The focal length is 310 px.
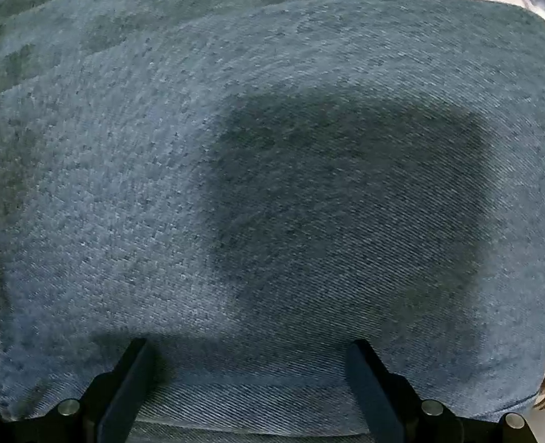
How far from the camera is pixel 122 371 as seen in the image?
84mm

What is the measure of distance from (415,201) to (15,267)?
177 millimetres

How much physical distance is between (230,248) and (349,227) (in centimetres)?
4.3

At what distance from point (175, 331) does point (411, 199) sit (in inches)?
4.03

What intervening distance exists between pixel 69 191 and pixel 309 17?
0.12 metres

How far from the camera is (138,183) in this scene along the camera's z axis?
109mm

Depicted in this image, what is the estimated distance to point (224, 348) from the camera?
0.358 feet

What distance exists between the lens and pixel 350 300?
4.34 inches

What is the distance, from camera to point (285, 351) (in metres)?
0.11

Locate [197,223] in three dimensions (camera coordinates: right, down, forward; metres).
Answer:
(-0.027, 0.000, 0.110)

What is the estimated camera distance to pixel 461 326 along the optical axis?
112 mm

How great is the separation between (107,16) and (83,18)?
16mm

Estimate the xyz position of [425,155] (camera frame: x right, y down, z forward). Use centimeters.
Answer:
(6.1, -2.7, 11.2)

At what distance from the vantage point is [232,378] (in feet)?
0.35

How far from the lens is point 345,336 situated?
0.11 metres

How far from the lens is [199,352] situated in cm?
10.8

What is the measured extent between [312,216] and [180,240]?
0.05 meters

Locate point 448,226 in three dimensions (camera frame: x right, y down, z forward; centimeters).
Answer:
(7.1, 0.0, 11.3)
